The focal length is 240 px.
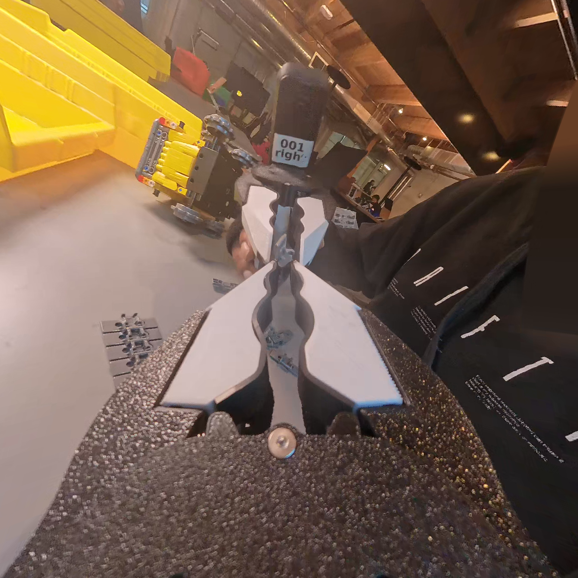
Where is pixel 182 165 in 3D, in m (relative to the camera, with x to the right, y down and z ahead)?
(-0.138, -0.161, 0.314)

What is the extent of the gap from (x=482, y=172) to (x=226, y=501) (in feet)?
19.346

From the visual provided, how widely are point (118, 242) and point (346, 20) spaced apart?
19.848ft

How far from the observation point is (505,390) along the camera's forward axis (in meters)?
0.203

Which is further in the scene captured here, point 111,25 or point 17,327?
point 111,25

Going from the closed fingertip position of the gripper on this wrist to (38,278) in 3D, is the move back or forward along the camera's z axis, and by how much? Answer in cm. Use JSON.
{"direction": "forward", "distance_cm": 2.9}

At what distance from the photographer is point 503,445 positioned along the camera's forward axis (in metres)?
0.193

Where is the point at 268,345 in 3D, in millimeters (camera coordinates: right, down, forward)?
(-22, 62, 265)

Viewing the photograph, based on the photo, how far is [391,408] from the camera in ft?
0.207

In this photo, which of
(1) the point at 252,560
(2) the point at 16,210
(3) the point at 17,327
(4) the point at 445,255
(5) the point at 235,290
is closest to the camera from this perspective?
(1) the point at 252,560

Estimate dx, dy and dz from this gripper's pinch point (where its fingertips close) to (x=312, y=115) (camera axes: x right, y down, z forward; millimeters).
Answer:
(21, -141, 65)

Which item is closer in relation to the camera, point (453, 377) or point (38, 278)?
point (38, 278)

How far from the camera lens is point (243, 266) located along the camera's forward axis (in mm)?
277

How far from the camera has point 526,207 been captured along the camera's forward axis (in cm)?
26.8

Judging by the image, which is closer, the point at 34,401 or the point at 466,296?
the point at 34,401

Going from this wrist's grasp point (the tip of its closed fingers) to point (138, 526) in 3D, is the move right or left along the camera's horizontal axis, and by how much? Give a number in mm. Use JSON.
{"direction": "left", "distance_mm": 25}

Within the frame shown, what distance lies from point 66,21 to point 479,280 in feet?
3.576

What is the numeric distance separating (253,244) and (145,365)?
10.7cm

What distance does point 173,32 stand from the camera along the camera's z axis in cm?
388.7

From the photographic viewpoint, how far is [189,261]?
0.305m

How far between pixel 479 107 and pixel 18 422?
540.7cm

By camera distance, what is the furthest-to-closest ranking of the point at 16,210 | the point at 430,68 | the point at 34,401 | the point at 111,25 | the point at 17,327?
the point at 430,68 > the point at 111,25 > the point at 16,210 > the point at 17,327 > the point at 34,401

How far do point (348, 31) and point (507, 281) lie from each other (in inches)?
242.25

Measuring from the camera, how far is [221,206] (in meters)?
0.337

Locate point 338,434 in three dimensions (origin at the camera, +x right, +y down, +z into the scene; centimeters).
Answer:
(1.2, 3.4, 5.7)

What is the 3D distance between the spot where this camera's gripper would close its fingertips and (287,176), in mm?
132

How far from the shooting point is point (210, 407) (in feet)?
0.207
